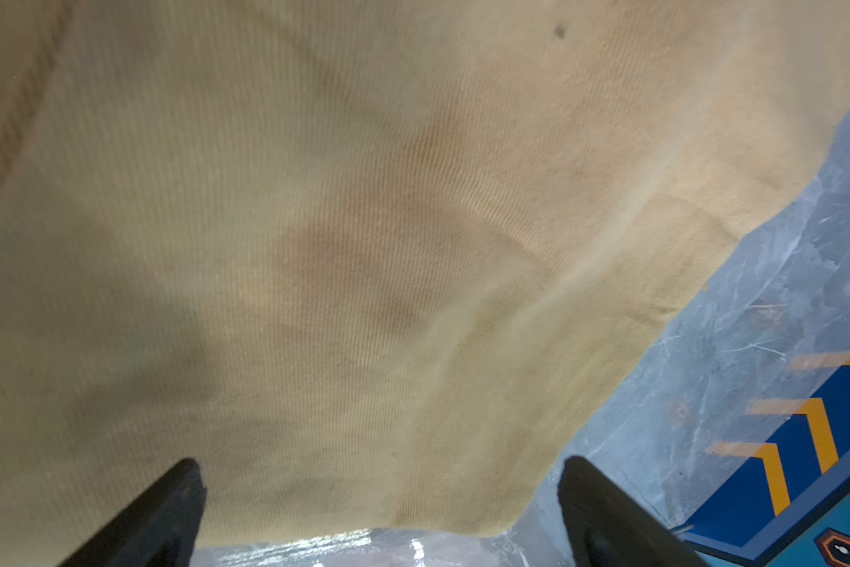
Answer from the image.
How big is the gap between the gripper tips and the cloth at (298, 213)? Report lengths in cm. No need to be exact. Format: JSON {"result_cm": 7}
